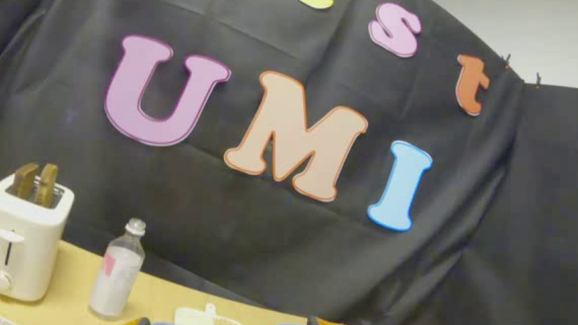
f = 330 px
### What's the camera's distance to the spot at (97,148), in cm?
76.9 cm.

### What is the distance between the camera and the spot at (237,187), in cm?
88.8 cm.

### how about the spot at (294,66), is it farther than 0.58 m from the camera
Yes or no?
Yes.

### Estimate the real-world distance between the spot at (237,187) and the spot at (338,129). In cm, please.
35.9 cm.

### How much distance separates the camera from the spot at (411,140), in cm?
108.4 cm.

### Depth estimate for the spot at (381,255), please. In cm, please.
99.0 cm.

